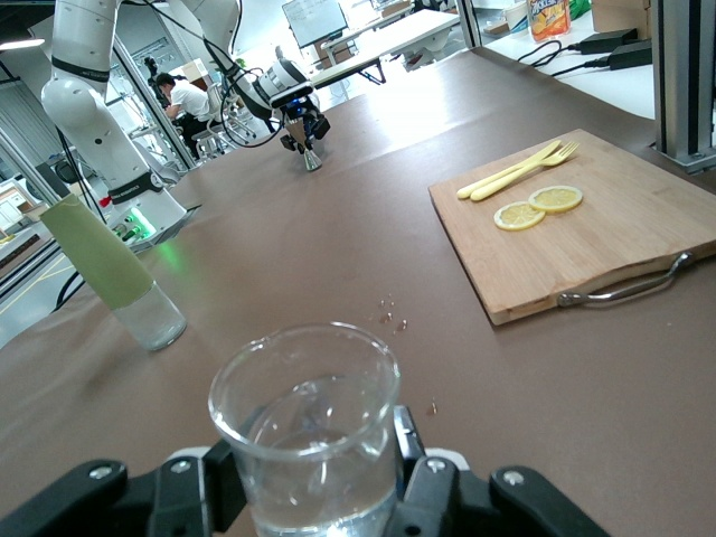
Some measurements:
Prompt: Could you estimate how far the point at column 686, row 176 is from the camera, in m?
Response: 0.477 meters

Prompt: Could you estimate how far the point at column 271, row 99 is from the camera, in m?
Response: 1.038 meters

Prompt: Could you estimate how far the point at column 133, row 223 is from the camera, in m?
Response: 1.059 meters

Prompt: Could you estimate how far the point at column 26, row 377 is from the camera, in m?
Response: 0.713 meters

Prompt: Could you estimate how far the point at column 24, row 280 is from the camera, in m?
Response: 1.542 meters

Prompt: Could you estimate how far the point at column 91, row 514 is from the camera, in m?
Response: 0.095 meters

